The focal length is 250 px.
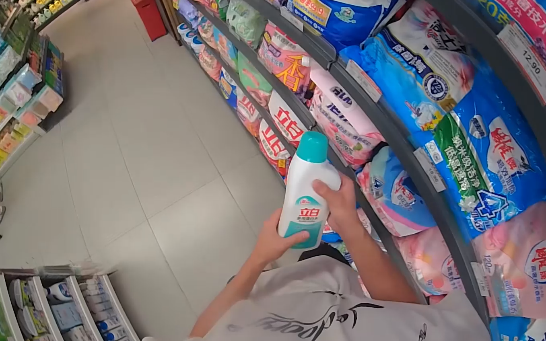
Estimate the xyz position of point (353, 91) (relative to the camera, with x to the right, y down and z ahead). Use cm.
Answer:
(19.0, -18.7, 53.6)

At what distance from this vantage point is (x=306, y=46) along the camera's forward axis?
0.600m

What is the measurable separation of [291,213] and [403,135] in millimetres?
298

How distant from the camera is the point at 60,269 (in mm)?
874

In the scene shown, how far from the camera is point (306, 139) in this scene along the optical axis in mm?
390

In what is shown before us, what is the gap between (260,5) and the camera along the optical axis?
2.192 ft

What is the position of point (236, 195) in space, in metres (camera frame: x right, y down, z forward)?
(-0.258, 0.178, 1.720)

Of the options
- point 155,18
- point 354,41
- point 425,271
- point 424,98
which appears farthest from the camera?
point 155,18

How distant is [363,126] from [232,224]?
1244 mm

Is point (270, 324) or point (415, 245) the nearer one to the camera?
point (270, 324)

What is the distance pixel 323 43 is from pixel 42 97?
2.665 metres

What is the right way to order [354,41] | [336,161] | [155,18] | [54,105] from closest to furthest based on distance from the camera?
[354,41] < [336,161] < [54,105] < [155,18]

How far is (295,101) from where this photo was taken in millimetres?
869

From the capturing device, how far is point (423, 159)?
0.451m

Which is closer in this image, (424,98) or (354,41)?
(424,98)

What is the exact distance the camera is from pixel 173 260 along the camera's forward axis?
1.499 meters

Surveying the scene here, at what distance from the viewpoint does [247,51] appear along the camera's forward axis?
3.280 ft

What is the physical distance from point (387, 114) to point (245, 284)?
46.5 centimetres

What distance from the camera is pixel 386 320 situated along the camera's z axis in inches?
9.06

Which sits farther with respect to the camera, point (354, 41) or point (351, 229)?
point (354, 41)

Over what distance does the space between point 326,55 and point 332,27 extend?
8.0 cm

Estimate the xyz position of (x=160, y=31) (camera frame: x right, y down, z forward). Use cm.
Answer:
(-115.8, -156.0, 219.0)

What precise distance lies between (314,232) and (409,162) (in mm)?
262
